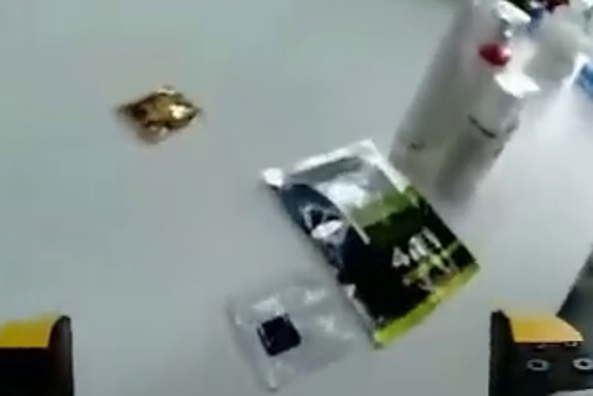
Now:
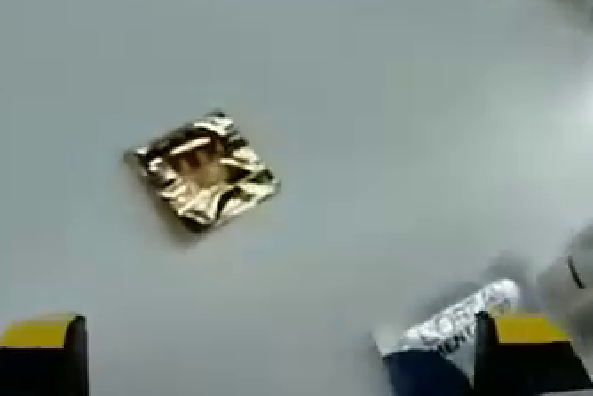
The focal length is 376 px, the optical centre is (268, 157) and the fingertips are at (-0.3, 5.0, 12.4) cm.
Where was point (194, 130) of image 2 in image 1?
[155, 94]
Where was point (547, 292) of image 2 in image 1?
[397, 155]
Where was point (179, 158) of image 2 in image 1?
[146, 107]
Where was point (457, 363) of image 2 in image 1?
[326, 191]
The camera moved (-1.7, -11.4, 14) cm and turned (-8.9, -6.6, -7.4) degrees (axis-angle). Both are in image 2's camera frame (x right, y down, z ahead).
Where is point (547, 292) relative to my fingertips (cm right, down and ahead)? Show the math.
In image 1: (397, 155)
Lens distortion: too large to triangulate
Depth by eye ≈ 17.7 cm
Right of the camera ≈ 17.6 cm
Down from the camera ≈ 8.5 cm
Offset = (right, down, depth) - fingertips = (17.6, 8.5, 17.7) - (-0.3, 5.0, 12.4) = (17.9, 3.5, 5.3) cm
Between the fingers? no
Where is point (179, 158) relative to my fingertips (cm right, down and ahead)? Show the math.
In image 1: (146, 107)
Lens distortion: small
With the camera's turn undone = (146, 107) rotated by (8.9, 6.6, 7.4) degrees = (200, 35)
Parallax in y = 35 - 158 = -123 px
Pixels from centre = 35 - 157 = -122 px
Depth = (focal length × move down - pixels from centre × move ahead) / parallax = (376 × (-11.4) - (-122) × 14) / (-123) = (-4286.4 - (-1708)) / (-123) = -2578.4 / (-123) = 21.0 cm
Right of the camera = (x - centre x) × depth / focal length = (179 - 268) × 21.0 / 376 = -5.0 cm
Down from the camera = (y - centre y) × depth / focal length = (158 - 157) × 21.0 / 376 = 0.1 cm
Offset = (right, down, depth) - fingertips = (-5.0, 0.1, 21.0) - (-0.3, 5.0, 12.4) = (-4.7, -4.9, 8.6) cm
Between the fingers? no
